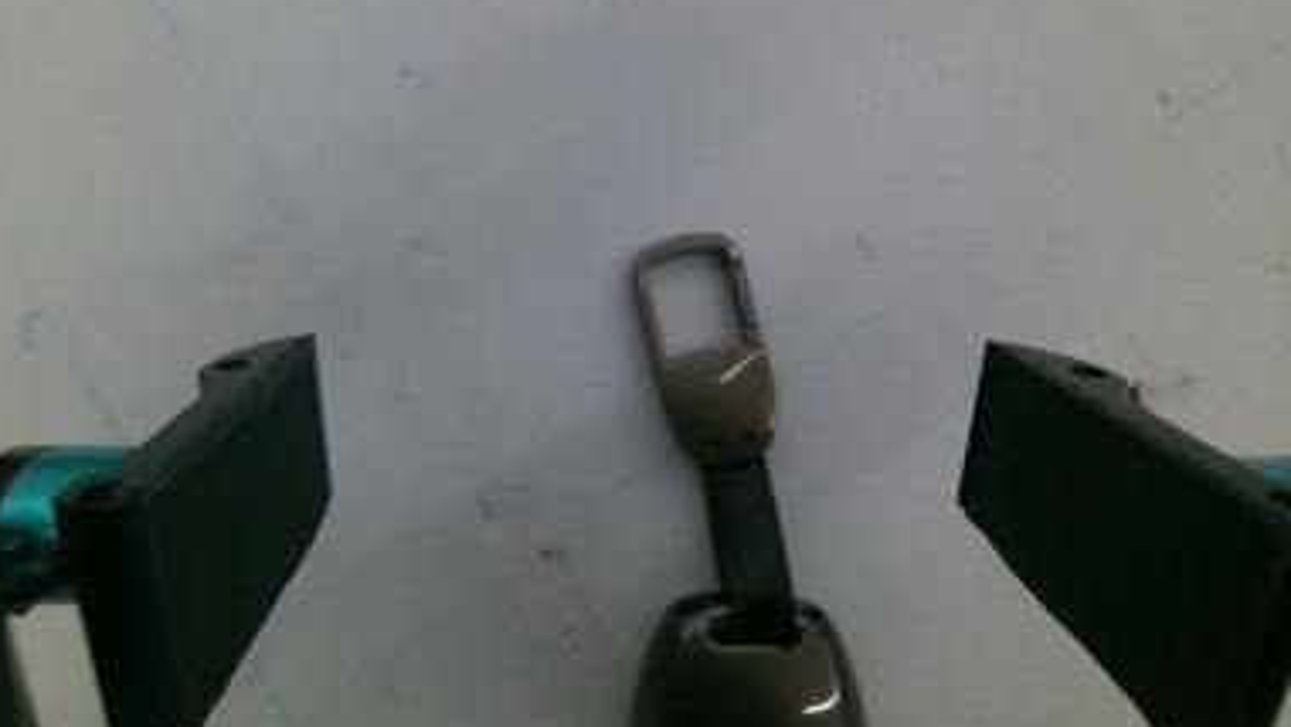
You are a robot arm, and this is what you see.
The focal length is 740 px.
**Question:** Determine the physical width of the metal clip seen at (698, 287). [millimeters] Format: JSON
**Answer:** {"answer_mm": 21}

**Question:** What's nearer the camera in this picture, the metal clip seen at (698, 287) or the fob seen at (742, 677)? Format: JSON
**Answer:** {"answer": "fob"}

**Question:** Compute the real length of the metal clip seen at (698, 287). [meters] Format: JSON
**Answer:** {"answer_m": 0.044}

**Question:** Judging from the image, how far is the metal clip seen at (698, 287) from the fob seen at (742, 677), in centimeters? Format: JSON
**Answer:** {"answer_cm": 7.1}

